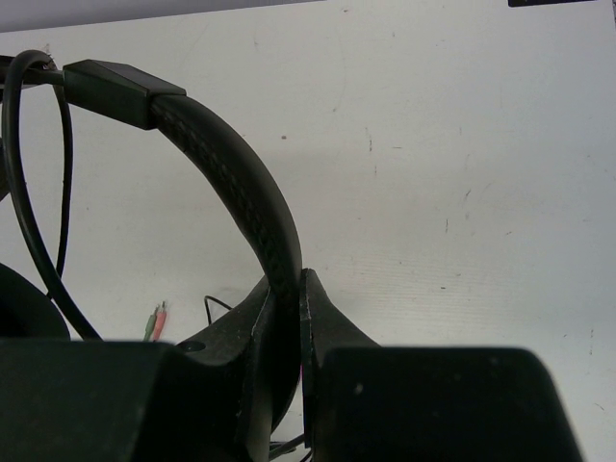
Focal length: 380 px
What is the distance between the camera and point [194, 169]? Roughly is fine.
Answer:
20 in
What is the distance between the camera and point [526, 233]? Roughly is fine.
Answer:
16 in
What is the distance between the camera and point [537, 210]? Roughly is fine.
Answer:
16 in
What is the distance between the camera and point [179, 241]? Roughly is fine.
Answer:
19 in
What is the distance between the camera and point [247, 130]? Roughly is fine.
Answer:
20 in
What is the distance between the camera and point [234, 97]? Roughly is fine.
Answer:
21 in
